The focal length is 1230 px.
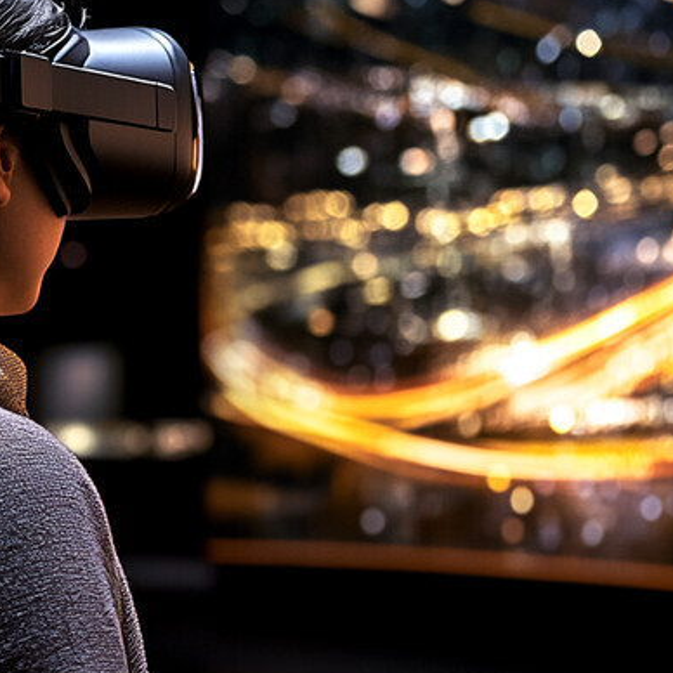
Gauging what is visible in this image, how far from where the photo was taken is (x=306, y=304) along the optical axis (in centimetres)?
638

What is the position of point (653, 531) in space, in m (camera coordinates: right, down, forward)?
(1.32, 0.81, 5.16)

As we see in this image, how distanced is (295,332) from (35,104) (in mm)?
5792

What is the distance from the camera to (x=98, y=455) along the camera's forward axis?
23.9 feet

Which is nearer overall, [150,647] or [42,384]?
[150,647]

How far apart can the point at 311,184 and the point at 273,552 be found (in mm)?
1928

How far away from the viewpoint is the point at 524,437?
18.4 ft

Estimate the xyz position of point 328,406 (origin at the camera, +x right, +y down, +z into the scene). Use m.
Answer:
(-0.04, 0.36, 6.30)

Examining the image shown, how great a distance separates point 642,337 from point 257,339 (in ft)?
7.11

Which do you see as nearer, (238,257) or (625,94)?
(625,94)

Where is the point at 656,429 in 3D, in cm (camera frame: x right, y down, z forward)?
(132, 38, 511)

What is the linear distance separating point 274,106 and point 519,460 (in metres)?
2.29

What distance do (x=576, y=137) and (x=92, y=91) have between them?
503 cm

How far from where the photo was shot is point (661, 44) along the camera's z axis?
17.0 ft

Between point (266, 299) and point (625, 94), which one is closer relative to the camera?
point (625, 94)

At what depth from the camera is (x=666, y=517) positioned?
16.7ft

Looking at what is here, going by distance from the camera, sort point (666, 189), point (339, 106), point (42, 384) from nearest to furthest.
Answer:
point (666, 189)
point (339, 106)
point (42, 384)

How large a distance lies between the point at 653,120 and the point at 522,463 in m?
1.61

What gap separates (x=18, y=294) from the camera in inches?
27.1

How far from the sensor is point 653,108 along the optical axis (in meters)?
5.22

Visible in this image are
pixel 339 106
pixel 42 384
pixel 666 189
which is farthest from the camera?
pixel 42 384

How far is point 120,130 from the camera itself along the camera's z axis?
27.9 inches

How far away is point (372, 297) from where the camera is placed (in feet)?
20.3
